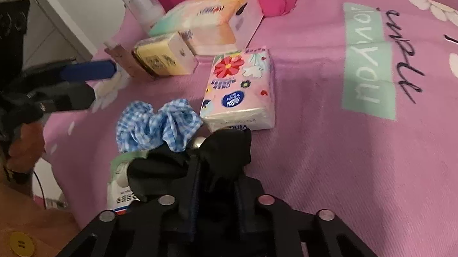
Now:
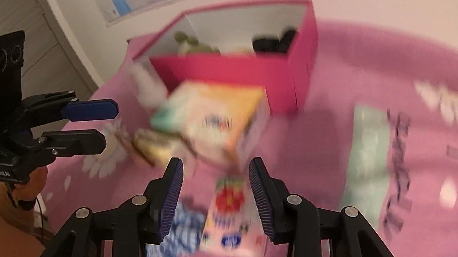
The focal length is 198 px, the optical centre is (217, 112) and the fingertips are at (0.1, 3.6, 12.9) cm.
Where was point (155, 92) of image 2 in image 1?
[153, 9]
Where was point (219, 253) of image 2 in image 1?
[221, 114]
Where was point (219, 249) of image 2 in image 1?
[221, 108]
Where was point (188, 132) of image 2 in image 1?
[184, 25]
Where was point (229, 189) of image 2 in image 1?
[227, 58]
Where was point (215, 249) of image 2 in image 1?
[217, 110]
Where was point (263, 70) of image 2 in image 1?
out of view
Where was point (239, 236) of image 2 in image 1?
[241, 91]
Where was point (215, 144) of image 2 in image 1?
[209, 24]
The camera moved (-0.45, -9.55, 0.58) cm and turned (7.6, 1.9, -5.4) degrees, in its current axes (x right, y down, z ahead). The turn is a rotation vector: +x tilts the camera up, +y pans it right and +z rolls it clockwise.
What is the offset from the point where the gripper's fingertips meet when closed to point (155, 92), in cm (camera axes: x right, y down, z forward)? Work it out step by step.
Match in image 1: (153, 9)
Lens distortion: too large to triangulate
Depth by eye: about 25.7 cm
Right of the camera: about -8.2 cm
Down from the camera: about -2.6 cm
From the fingertips = (right, down, depth) - fingertips = (-8.2, -2.6, 25.7) - (0.1, 3.6, 12.9) = (-8.3, -6.2, 12.8) cm
Between the fingers? no
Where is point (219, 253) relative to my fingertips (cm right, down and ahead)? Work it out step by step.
Match in image 1: (221, 114)
Lens distortion: too large to triangulate
Depth by eye: about 13.3 cm
Right of the camera: about 0.2 cm
Down from the camera: about 11.6 cm
From the fingertips = (right, down, depth) - fingertips = (0.2, 11.6, 13.3) - (0.1, 3.6, 12.9) = (0.1, 8.0, 0.4) cm
Between the fingers? no
